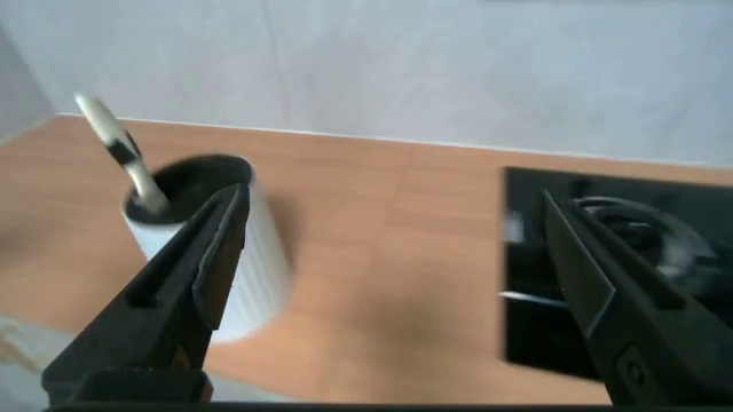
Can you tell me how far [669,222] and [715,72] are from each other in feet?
1.015

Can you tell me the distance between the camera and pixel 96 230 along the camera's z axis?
65.9 cm

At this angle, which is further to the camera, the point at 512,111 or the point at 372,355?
the point at 512,111

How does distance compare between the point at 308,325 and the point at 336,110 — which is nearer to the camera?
the point at 308,325

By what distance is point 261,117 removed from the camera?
0.973m

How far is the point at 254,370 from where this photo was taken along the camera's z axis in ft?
1.454

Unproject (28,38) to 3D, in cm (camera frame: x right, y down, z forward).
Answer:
(-91.5, -45.2, 100.9)

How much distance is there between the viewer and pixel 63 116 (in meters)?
1.092

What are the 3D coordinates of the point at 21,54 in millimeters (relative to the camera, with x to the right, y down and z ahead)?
(-960, -420, 1036)

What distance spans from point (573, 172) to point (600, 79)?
0.606 feet

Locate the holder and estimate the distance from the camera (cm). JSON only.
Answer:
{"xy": [261, 277], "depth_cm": 47.3}

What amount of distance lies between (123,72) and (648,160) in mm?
1305

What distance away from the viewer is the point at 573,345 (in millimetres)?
445

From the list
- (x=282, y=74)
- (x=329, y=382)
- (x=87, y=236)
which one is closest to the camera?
(x=329, y=382)

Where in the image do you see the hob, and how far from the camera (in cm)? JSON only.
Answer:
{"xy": [685, 250], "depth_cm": 54.9}

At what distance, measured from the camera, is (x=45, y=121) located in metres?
1.063

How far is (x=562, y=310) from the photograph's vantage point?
1.581ft

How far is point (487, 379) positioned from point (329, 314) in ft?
0.686

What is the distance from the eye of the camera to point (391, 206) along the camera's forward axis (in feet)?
2.217
